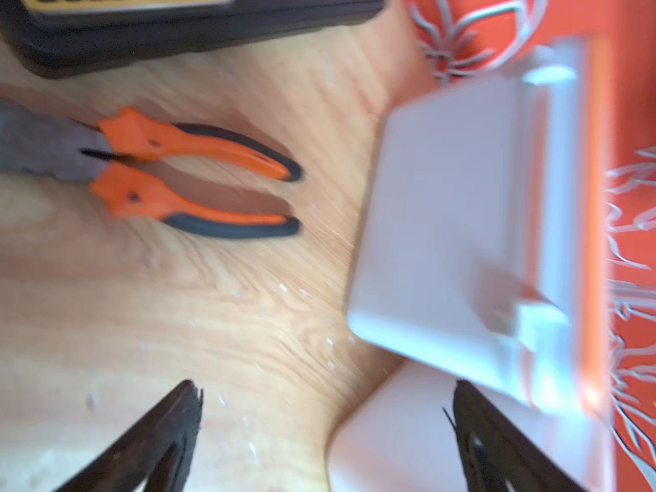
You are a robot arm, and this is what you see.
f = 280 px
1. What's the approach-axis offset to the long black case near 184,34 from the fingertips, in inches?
Approx. 3.5in.
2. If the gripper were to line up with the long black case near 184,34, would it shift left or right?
Left.
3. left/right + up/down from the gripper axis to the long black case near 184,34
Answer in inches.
Left by 2.6in, up by 4.3in.
